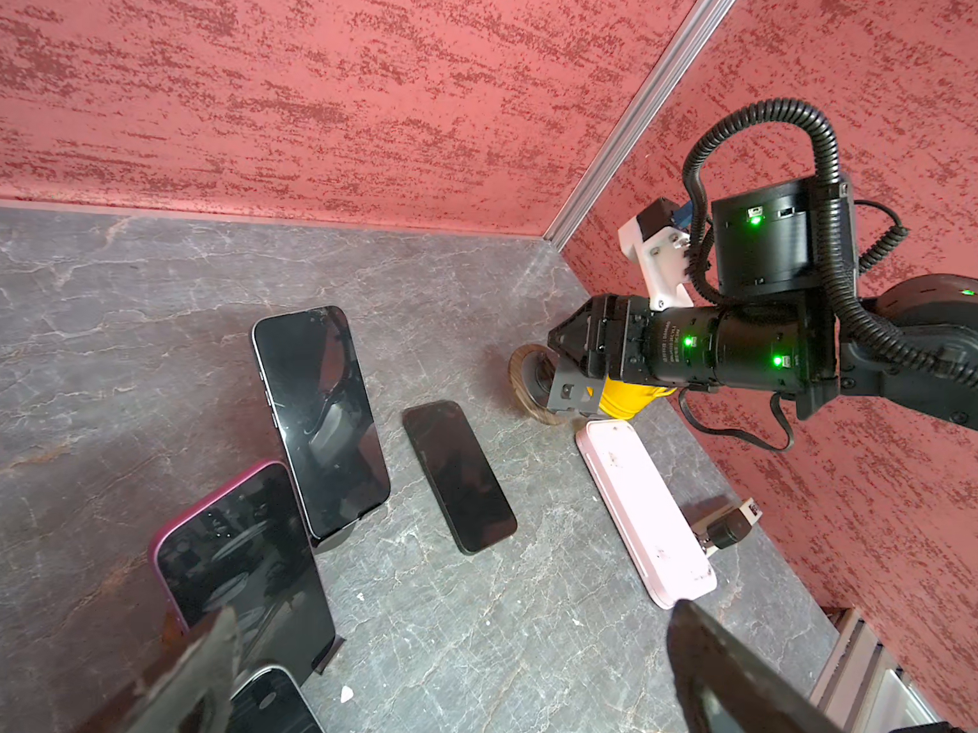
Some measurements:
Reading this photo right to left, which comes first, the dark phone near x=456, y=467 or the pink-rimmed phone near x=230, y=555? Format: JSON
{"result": "the dark phone"}
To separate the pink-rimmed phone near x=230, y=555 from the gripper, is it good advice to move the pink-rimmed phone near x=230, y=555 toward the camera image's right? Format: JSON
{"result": "no"}
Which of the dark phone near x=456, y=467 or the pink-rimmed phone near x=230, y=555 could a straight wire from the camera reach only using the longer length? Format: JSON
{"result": "the dark phone"}
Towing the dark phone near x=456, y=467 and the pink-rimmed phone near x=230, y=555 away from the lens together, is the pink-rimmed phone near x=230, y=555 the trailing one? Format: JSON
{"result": "yes"}
